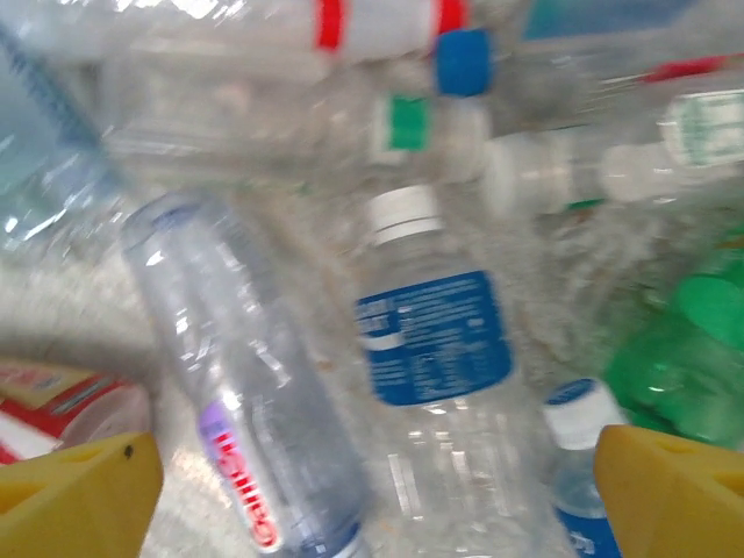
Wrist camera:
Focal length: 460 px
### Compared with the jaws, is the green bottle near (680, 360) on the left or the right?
Right

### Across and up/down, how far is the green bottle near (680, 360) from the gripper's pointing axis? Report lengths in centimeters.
Right: 14.1 cm, then down: 5.1 cm

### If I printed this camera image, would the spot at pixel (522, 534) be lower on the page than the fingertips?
Yes

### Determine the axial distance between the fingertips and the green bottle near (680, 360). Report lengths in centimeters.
10.2 cm

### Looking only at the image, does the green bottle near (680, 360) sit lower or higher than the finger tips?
Higher

